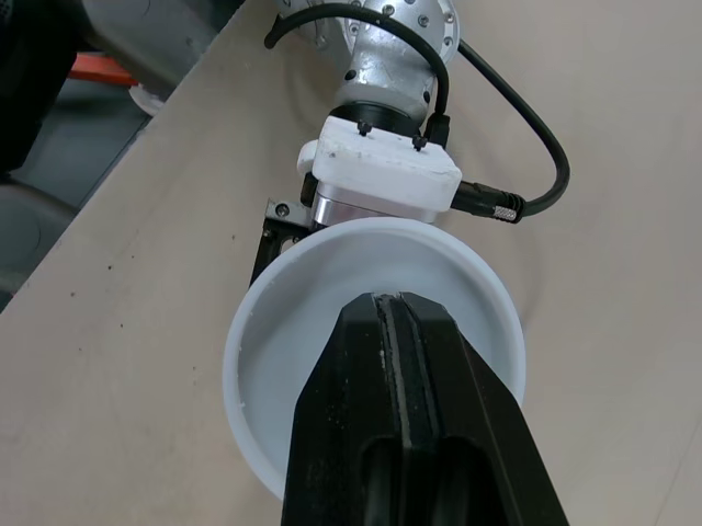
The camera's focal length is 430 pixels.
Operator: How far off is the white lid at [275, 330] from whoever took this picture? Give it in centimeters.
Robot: 10.3 centimeters from the camera.
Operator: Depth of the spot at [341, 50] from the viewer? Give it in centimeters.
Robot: Roughly 20.6 centimeters from the viewpoint.
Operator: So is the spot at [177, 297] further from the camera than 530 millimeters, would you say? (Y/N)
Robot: N
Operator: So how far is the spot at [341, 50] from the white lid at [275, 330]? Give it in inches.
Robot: About 6.2 inches.
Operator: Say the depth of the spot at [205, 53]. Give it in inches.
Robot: Maybe 9.8 inches.
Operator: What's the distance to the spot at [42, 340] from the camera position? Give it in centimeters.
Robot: About 21.6 centimeters.
